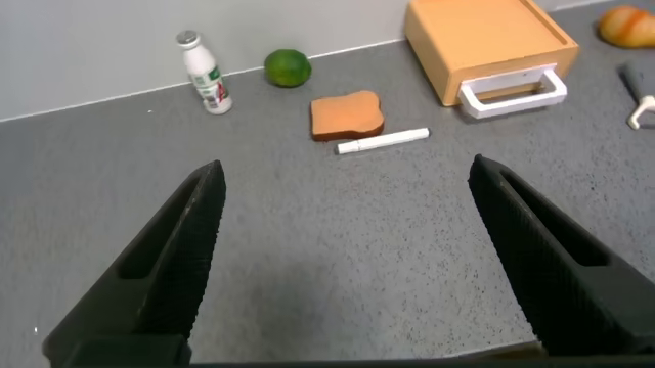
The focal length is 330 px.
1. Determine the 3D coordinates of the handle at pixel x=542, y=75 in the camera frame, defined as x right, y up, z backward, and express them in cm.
(34.5, 16.7, -50.9)
